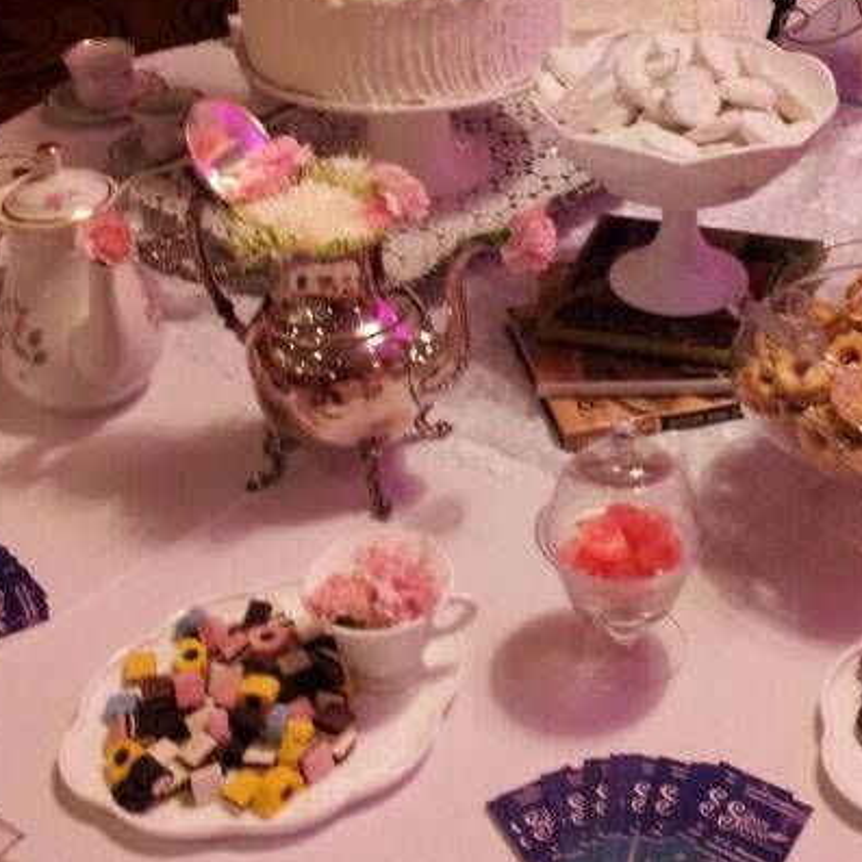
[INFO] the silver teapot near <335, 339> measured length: 0.3 m
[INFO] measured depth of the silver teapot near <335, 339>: 1.5 m
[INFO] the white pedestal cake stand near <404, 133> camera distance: 1.8 m
